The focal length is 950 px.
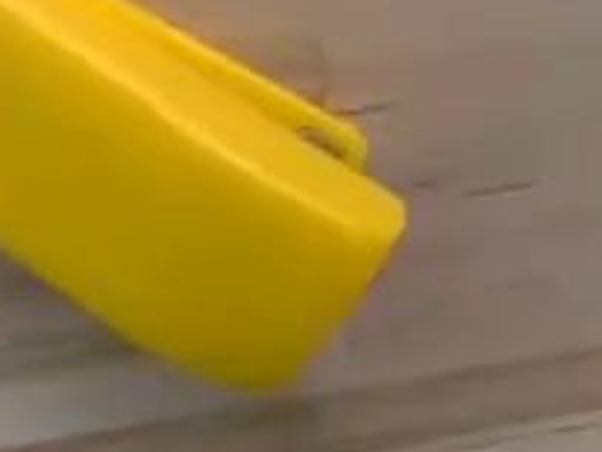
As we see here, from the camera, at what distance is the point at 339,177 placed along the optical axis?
7.1 cm

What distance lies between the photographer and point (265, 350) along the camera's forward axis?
7.4cm

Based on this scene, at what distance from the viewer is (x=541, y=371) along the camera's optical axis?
0.358ft

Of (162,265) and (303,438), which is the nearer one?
(162,265)

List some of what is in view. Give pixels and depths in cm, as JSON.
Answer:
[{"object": "small yellow staple remover", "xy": [139, 171], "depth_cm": 6.8}]

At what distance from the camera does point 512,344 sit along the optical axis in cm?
10.7

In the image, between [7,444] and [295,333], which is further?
[7,444]

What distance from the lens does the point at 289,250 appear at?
0.069 m

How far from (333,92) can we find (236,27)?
11mm

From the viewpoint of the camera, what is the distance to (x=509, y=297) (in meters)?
0.103

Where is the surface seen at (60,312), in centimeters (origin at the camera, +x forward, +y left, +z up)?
(9.6, 2.4, -0.9)

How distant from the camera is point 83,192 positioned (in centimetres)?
6.9

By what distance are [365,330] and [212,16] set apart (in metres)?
0.038

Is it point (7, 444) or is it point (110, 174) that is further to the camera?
point (7, 444)

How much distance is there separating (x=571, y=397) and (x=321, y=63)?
0.053 metres

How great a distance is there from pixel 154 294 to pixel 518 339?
1.96 inches

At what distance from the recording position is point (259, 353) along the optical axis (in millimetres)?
74

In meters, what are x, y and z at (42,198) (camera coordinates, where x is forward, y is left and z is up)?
(0.071, 0.019, 0.002)
